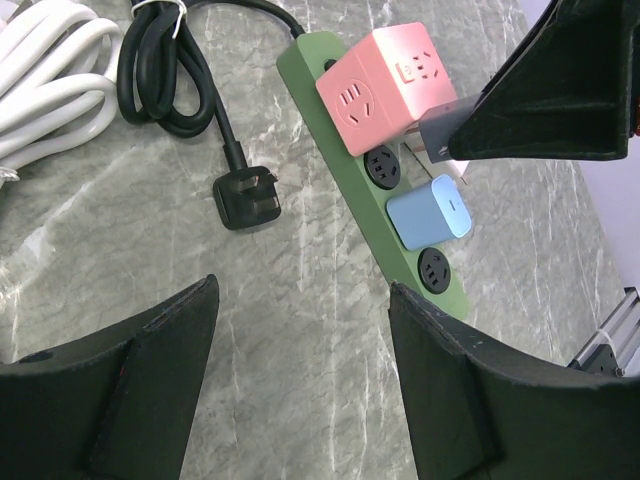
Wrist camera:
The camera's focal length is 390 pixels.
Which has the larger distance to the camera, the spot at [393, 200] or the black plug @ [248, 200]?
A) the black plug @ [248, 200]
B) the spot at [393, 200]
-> B
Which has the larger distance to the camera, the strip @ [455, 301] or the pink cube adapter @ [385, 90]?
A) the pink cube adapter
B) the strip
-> B
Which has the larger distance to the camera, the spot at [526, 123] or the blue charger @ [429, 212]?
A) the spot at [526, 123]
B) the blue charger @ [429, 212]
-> B
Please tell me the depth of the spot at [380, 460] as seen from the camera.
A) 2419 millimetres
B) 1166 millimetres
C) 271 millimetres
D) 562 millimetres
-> C
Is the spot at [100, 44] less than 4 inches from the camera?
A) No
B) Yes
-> A
